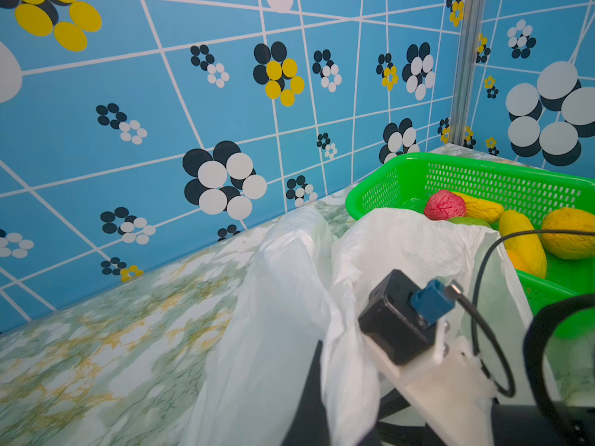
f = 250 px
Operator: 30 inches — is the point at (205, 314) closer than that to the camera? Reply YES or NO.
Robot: YES.
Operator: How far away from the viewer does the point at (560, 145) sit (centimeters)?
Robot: 52.8
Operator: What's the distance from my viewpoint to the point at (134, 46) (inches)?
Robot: 16.1
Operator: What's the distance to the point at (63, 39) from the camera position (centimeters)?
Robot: 38.3
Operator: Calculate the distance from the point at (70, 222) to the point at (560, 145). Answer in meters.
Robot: 1.050
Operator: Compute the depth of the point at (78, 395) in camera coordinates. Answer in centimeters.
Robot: 36.7
